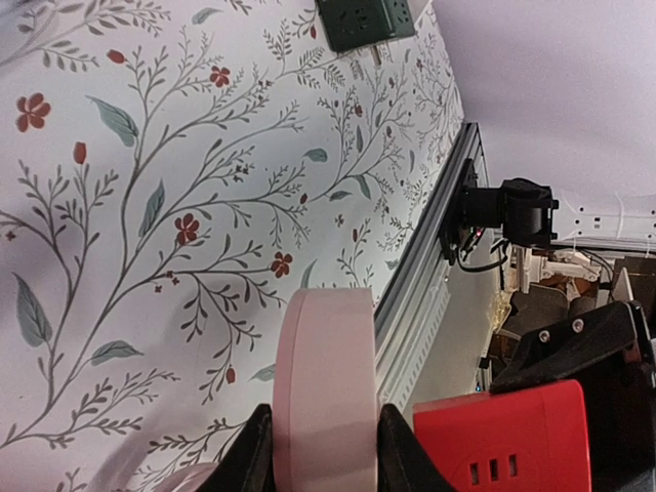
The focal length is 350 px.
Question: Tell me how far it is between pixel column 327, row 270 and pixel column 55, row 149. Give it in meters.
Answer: Approx. 0.199 m

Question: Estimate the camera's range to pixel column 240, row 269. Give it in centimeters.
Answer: Approx. 20.0 cm

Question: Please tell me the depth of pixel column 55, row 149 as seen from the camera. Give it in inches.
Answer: Approx. 4.5 in

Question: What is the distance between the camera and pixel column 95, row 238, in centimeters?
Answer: Approx. 13.2 cm

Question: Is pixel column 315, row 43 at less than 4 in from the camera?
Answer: No

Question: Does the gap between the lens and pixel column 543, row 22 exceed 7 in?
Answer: Yes

